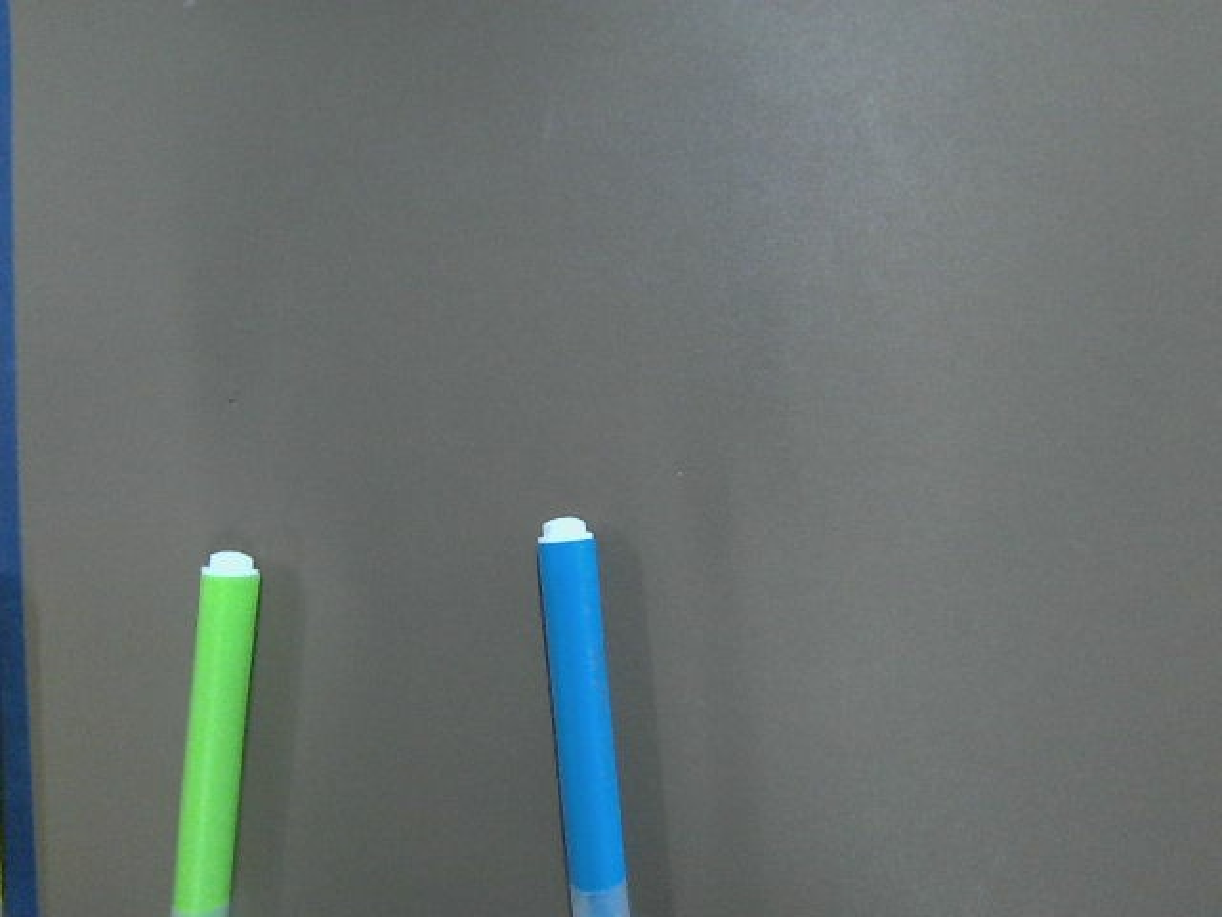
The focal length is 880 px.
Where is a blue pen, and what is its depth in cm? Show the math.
Pixel: (566, 545)
Edges: (555, 720), (610, 715)
Apparent size = √((610 - 555)² + (720 - 715)²) = 55 px
Actual size ≈ 1.5 cm
Distance = focal length × actual size / apparent size = 880 × 1.5 / 55 = 24.0 cm
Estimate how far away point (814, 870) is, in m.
0.24
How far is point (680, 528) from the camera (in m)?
0.25
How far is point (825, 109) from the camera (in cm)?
25.6
